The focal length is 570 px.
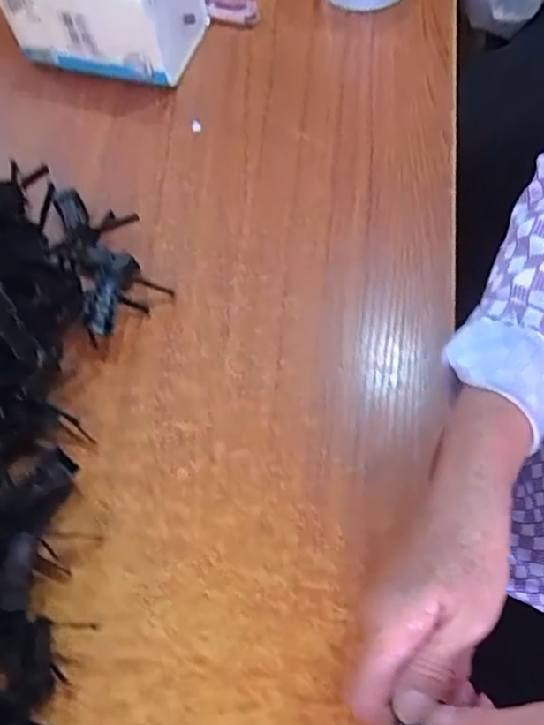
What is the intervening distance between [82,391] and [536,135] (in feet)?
1.972

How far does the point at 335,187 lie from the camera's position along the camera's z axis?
498mm

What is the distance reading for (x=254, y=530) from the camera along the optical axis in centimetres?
35.4

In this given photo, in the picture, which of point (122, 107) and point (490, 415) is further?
point (122, 107)

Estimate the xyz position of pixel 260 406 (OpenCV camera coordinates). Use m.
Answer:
(-0.006, 0.037, 0.401)

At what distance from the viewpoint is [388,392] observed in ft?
1.295

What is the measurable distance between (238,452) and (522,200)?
0.754 ft

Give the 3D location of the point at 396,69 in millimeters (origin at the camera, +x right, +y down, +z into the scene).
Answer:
(111, -224, 552)

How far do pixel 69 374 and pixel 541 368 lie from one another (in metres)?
0.315

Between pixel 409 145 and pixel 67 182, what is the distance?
274mm

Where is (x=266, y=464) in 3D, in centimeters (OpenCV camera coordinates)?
(-0.2, 7.2, 37.7)

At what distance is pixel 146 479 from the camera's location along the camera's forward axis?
0.384 meters

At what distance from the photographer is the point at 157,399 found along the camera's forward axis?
0.416 meters

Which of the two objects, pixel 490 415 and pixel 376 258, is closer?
pixel 490 415

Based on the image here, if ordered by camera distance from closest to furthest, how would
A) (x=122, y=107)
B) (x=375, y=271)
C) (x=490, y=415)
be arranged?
(x=490, y=415) → (x=375, y=271) → (x=122, y=107)

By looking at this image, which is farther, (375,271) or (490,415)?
(375,271)

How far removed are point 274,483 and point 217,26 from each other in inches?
16.44

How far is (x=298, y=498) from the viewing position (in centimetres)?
36.0

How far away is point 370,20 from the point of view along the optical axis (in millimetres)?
582

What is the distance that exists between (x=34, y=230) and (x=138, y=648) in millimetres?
321

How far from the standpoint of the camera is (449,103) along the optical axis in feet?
1.684

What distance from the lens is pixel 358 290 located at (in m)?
0.441

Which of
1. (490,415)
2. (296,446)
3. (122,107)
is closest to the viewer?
(490,415)
